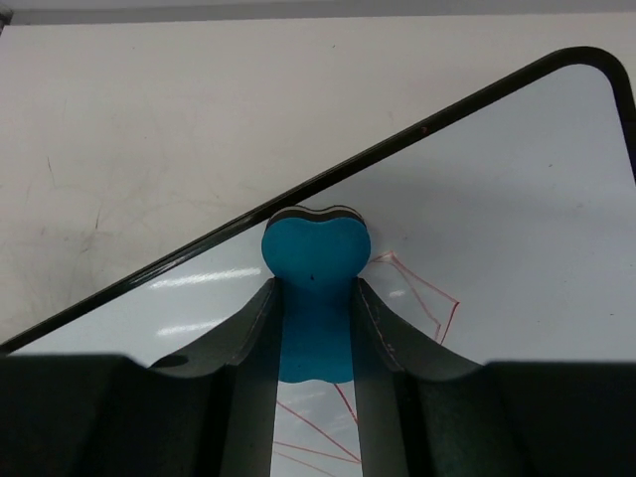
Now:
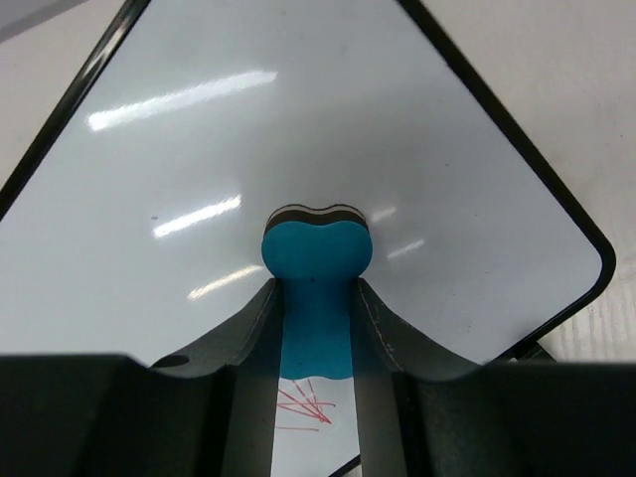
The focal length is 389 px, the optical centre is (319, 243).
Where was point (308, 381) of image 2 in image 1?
hidden
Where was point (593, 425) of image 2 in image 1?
on the gripper
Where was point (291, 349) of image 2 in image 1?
moved
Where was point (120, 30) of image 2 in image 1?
moved
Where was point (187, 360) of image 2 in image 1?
on the gripper
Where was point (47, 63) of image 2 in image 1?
[167, 58]
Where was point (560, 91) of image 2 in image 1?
out of view
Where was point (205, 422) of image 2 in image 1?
on the gripper
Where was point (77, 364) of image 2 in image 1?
on the gripper
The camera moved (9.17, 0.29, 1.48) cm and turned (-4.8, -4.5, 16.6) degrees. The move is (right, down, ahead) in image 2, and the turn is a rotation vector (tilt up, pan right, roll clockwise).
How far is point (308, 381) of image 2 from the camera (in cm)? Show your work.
Same point in image 1: hidden, so can't triangulate
Depth by eye ≈ 19.1 cm
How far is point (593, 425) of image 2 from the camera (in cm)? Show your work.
Same point in image 1: it moves with the camera, so can't triangulate
Depth by eye ≈ 3.1 cm
